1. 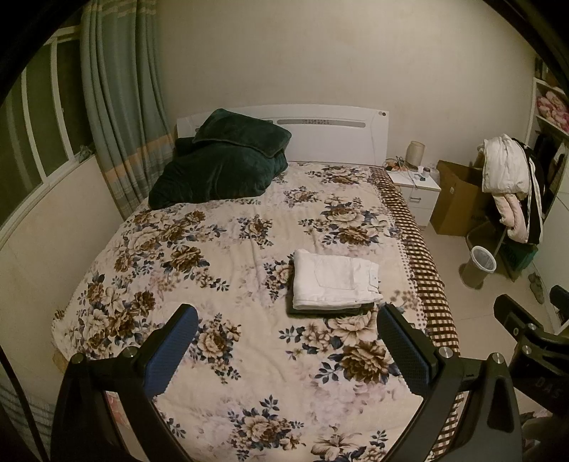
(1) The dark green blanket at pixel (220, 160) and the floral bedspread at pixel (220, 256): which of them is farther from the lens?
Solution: the dark green blanket
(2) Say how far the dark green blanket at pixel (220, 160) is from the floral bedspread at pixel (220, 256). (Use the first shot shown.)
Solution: 2.1 feet
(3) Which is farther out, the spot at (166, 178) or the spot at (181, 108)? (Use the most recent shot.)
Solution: the spot at (181, 108)
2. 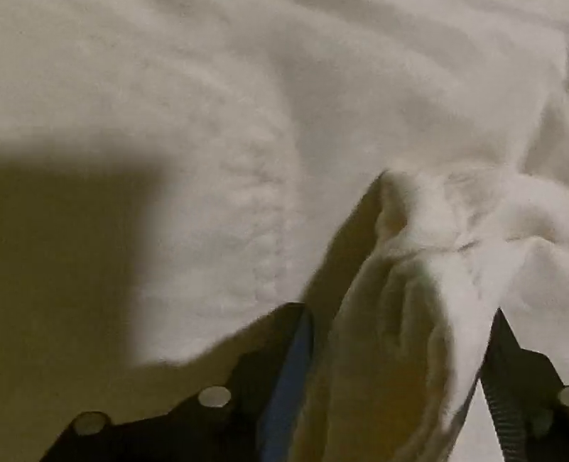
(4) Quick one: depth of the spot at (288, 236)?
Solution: 0.4 feet
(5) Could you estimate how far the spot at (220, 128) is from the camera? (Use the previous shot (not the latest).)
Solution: 4.4 feet
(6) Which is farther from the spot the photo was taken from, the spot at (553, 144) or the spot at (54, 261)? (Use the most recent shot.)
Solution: the spot at (553, 144)
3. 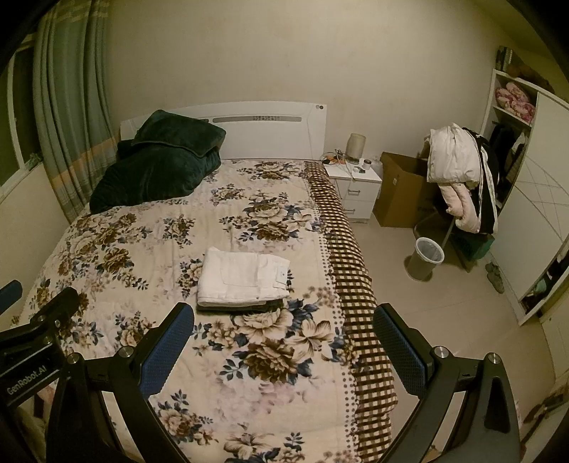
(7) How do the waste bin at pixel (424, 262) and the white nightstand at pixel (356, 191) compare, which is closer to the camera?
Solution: the waste bin
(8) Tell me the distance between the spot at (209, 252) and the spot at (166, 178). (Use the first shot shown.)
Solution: 2.4 feet
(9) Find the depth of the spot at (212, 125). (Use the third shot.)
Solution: 4.5 feet
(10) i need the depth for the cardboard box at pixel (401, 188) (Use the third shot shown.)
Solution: 5.1 feet
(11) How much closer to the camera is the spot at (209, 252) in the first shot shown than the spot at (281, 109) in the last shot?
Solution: 1.7 feet
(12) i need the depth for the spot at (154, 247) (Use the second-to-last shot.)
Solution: 0.3 feet
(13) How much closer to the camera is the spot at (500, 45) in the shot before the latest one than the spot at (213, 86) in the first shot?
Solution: 4.1 feet
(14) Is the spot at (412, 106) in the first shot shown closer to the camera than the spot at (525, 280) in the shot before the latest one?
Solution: no
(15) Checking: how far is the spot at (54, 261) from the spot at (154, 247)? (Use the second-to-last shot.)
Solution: 0.1 feet
